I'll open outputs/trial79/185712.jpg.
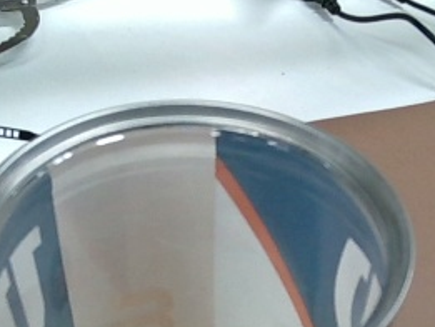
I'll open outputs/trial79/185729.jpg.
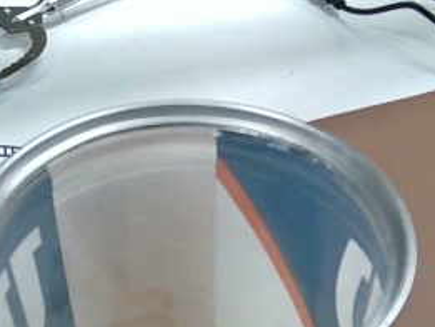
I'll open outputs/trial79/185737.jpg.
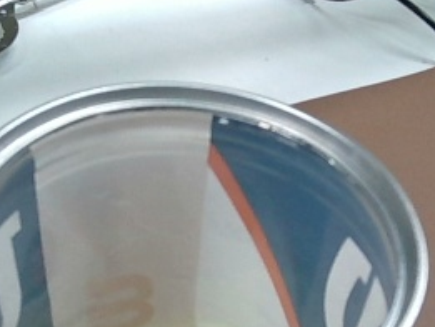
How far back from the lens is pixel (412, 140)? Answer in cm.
48.0
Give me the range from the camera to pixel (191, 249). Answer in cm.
15.5
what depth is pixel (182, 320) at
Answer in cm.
17.0
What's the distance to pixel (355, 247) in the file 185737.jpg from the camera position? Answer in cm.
12.6
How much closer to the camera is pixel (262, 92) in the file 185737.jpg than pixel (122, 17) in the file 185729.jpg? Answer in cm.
11.6
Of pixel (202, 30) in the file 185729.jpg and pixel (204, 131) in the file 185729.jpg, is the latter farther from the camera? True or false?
false
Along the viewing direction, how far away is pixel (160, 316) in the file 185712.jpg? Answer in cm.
17.6
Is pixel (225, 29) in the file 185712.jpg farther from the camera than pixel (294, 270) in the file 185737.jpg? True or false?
true
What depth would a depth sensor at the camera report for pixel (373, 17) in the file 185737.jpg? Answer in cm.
67.4
